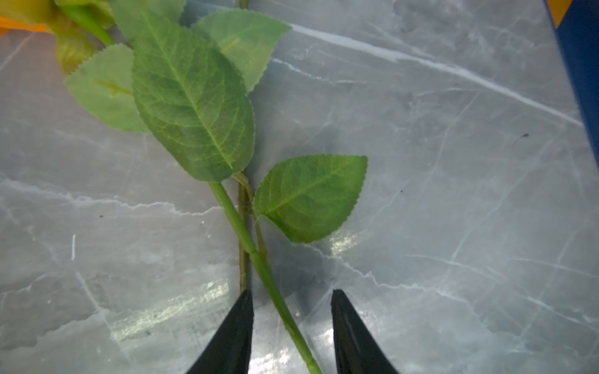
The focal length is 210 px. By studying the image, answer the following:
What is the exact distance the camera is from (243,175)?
0.352ft

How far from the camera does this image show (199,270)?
0.107 meters

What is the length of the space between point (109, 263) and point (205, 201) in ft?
0.182

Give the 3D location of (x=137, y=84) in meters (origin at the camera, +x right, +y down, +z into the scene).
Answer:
(-0.059, -0.034, 0.080)

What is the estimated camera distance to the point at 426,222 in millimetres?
113

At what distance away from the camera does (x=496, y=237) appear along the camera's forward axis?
4.50 inches

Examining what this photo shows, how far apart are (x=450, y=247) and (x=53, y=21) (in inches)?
8.81

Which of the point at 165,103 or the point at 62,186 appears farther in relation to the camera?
the point at 62,186

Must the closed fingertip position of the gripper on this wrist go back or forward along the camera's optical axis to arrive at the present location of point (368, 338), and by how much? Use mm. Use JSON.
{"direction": "back", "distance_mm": 28}

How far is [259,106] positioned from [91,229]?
0.102 meters

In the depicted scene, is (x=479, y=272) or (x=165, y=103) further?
(x=479, y=272)

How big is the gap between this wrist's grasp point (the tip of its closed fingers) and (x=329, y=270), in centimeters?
2.7

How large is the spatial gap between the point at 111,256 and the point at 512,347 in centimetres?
21.6

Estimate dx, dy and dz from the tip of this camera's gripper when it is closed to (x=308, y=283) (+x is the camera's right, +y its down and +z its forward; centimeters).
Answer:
(0.9, 0.0, 1.5)

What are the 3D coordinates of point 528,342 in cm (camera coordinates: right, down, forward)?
(12.9, 8.3, 11.5)

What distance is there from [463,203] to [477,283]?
0.135 feet

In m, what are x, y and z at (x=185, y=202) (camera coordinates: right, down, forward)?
(-0.054, 0.010, 0.107)

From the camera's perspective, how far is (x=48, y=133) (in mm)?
104

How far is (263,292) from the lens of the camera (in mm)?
108

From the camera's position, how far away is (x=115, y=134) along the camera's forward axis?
10.5cm

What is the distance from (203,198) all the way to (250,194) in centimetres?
2.4

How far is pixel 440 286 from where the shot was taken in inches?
4.44

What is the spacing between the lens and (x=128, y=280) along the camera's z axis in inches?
4.16

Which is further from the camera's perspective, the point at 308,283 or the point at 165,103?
the point at 308,283

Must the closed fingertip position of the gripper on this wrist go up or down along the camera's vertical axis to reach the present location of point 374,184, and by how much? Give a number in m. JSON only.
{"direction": "up", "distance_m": 0.049}
